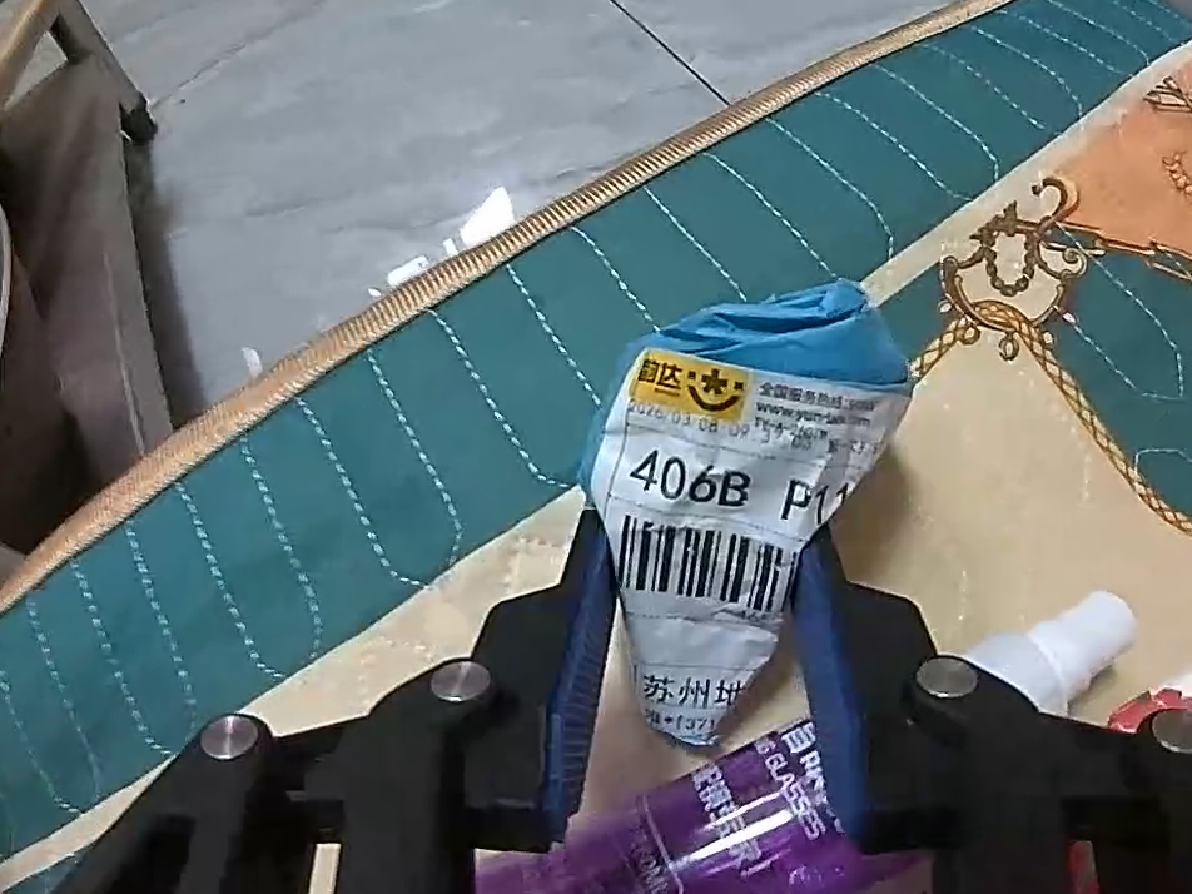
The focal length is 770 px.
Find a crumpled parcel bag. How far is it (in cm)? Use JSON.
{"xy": [751, 495], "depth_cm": 10.9}
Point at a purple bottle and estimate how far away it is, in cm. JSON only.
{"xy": [670, 858], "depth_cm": 9.3}
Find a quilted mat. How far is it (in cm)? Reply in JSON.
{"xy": [232, 595], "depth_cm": 13.7}
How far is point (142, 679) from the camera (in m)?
0.125
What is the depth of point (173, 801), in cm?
5.2
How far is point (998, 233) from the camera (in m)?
0.172
